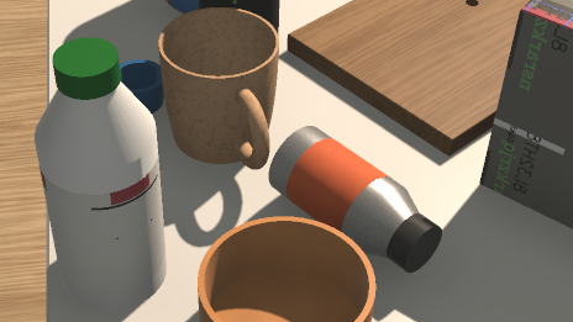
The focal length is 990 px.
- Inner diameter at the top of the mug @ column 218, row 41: 0.067 m
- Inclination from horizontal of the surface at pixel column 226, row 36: 88°
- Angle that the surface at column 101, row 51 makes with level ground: 0°
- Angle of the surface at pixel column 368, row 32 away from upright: 90°
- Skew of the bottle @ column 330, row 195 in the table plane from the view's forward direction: 46°
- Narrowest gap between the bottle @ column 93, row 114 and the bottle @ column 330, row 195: 0.072 m
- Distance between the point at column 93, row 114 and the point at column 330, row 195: 0.152 m
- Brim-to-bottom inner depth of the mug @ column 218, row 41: 0.064 m
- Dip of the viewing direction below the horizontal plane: 42°
